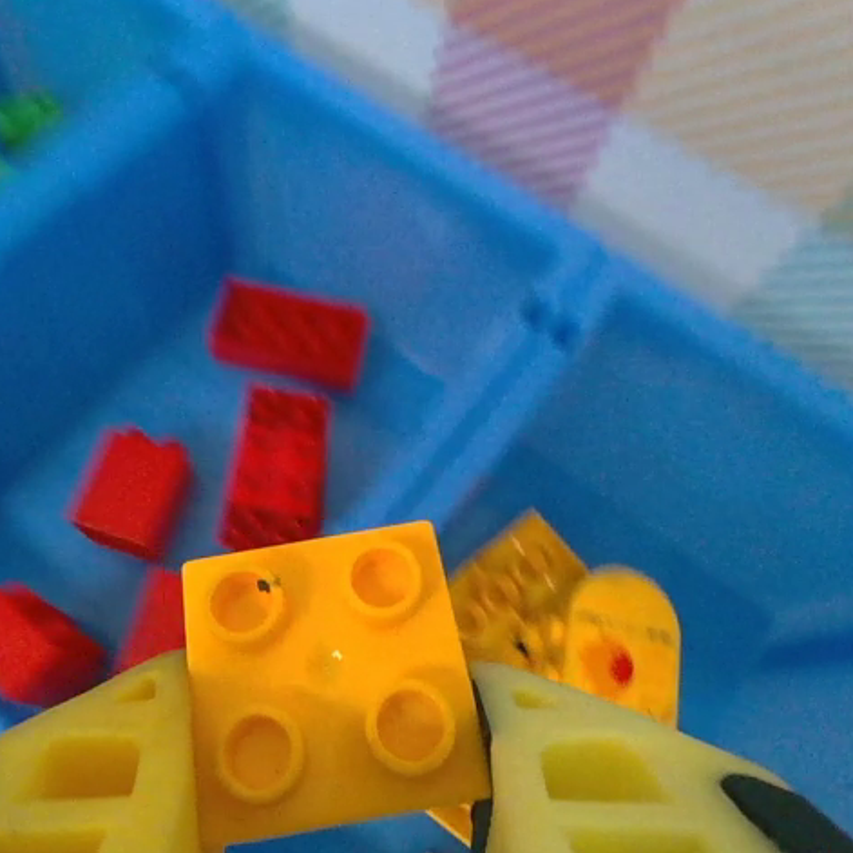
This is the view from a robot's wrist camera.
Would the red studded plastic brick at (279, 332) need a longer hook than the square yellow-orange four-stud brick at (332, 699) to pull it in to the camera? yes
If the photo is revealed on screen with an upward wipe, which of the red studded plastic brick at (279, 332) or the square yellow-orange four-stud brick at (332, 699) shows up first? the square yellow-orange four-stud brick
If a radar at the camera scanned the scene, which of the red studded plastic brick at (279, 332) or the square yellow-orange four-stud brick at (332, 699) would give the shorter echo delay? the square yellow-orange four-stud brick
